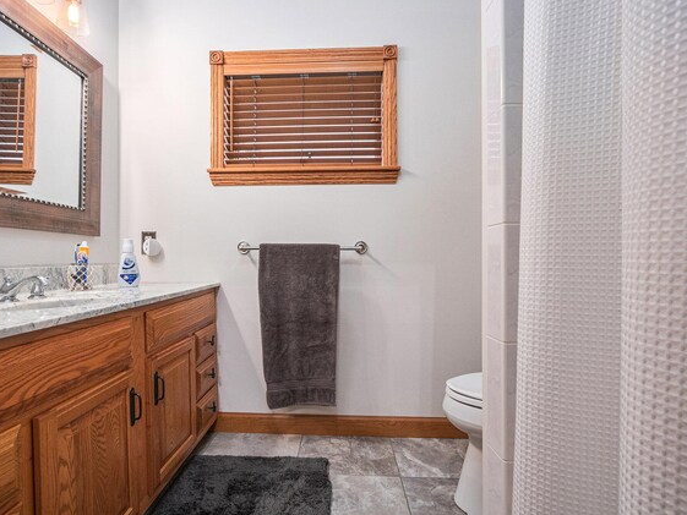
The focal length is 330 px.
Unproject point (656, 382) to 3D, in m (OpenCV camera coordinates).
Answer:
(0.28, 0.11, 0.31)

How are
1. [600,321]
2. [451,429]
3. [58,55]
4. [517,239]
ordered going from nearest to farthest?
[600,321]
[517,239]
[58,55]
[451,429]

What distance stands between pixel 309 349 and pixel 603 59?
152 centimetres

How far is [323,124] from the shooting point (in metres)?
1.79

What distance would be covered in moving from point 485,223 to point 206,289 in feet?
4.23

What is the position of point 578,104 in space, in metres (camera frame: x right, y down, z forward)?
(0.34, -0.22, 0.50)

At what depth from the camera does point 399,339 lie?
5.89ft

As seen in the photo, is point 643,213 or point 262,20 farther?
point 262,20

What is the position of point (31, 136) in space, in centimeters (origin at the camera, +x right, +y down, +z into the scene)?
(-124, -48, 124)

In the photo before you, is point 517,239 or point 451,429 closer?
point 517,239

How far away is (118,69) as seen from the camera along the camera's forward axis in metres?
1.79

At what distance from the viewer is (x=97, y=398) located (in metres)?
0.86

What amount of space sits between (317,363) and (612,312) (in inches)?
55.1

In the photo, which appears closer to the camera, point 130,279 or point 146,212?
point 130,279

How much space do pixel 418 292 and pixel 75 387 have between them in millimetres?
1480

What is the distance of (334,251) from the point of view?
1700 mm

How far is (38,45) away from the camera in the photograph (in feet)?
4.25

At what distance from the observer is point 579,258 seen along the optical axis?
1.62 ft

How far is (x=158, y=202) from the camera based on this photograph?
5.88ft

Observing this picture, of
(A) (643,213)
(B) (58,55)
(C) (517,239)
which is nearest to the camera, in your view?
(A) (643,213)

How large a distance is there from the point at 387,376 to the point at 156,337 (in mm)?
1168

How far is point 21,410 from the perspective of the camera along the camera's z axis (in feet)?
2.11

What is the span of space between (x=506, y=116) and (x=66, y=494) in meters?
1.36
